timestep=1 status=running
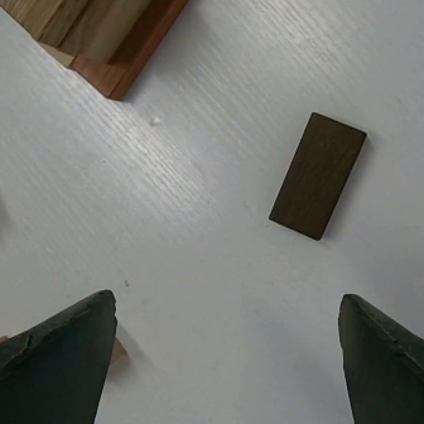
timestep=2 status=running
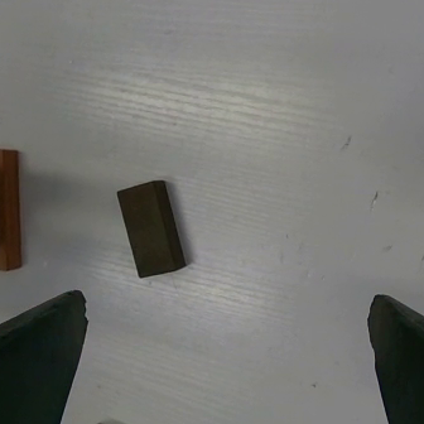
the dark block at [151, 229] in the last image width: 3.3 cm
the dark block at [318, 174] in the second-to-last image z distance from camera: 25.3 cm
